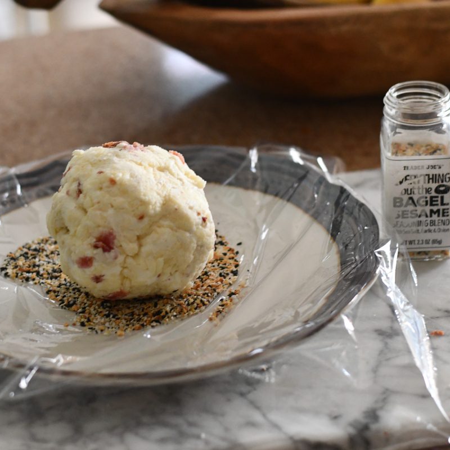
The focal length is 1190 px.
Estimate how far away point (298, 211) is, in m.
0.730
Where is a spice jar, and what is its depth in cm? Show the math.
Position in the image: (420, 167)
Endpoints: (414, 81), (425, 259)
Span in the image = sqrt((425 - 414)**2 + (259 - 81)**2) = 178 px
Physical span ~ 10.6 cm
Distance = focal length * physical span / span in the image = 1190 * 10.6 / 178 = 70.9 cm
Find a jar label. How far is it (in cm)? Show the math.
Position in the image: (421, 200)
Endpoints: (412, 158), (432, 250)
Span in the image = sqrt((432 - 412)**2 + (250 - 158)**2) = 94 px
Physical span ~ 5.6 cm
Distance = focal length * physical span / span in the image = 1190 * 5.6 / 94 = 70.9 cm
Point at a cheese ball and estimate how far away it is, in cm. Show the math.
Position in the image: (131, 222)
Endpoints: (61, 183), (205, 262)
Span in the image = sqrt((205 - 61)**2 + (262 - 183)**2) = 164 px
Physical span ~ 9.1 cm
Distance = focal length * physical span / span in the image = 1190 * 9.1 / 164 = 66.0 cm
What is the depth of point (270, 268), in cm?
69.0
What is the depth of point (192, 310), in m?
0.655
